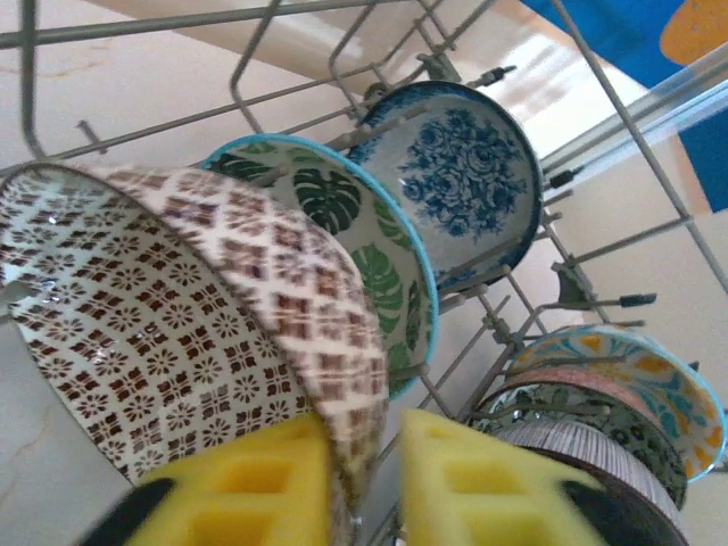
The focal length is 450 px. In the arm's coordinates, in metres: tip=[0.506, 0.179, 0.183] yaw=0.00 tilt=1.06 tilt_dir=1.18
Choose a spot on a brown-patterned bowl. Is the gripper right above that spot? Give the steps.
Brown-patterned bowl: pixel (148, 341)
Where the gripper would land: (368, 432)
Offset right in the image ≈ -0.035 m
Offset up in the image ≈ 0.032 m
Image right, in the arm's axes = (cos(yaw), sin(yaw)) = (cos(0.00), sin(0.00)) = (1.000, 0.000)
Image up, in the arm's axes = (-sin(yaw), cos(yaw)) = (0.000, 1.000)
Move = offset right × image right + offset up × image up = -0.035 × (1.000, 0.000) + 0.032 × (0.000, 1.000) = (-0.035, 0.032) m
Goal = tip + move = (0.506, 0.179) + (-0.035, 0.032) = (0.471, 0.211) m
Distance to move = √((-0.035)² + 0.032²) = 0.047 m
Lined up (within 0.02 m)? 0.047 ≥ 0.02, so no
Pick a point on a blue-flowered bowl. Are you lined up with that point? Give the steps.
Blue-flowered bowl: pixel (466, 182)
Where the gripper would land: (368, 432)
Offset right in the image ≈ 0.122 m
Offset up in the image ≈ 0.164 m
Image right, in the arm's axes = (cos(yaw), sin(yaw)) = (cos(0.00), sin(0.00)) = (1.000, 0.000)
Image up, in the arm's axes = (-sin(yaw), cos(yaw)) = (0.000, 1.000)
Move = offset right × image right + offset up × image up = 0.122 × (1.000, 0.000) + 0.164 × (0.000, 1.000) = (0.122, 0.164) m
Goal = tip + move = (0.506, 0.179) + (0.122, 0.164) = (0.628, 0.343) m
Distance to move = √(0.122² + 0.164²) = 0.204 m
Lined up (within 0.02 m)? 0.204 ≥ 0.02, so no
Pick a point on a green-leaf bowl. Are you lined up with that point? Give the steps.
Green-leaf bowl: pixel (375, 250)
Where the gripper would land: (368, 432)
Offset right in the image ≈ 0.049 m
Offset up in the image ≈ 0.090 m
Image right, in the arm's axes = (cos(yaw), sin(yaw)) = (cos(0.00), sin(0.00)) = (1.000, 0.000)
Image up, in the arm's axes = (-sin(yaw), cos(yaw)) = (0.000, 1.000)
Move = offset right × image right + offset up × image up = 0.049 × (1.000, 0.000) + 0.090 × (0.000, 1.000) = (0.049, 0.090) m
Goal = tip + move = (0.506, 0.179) + (0.049, 0.090) = (0.555, 0.269) m
Distance to move = √(0.049² + 0.090²) = 0.102 m
Lined up (within 0.02 m)? 0.102 ≥ 0.02, so no
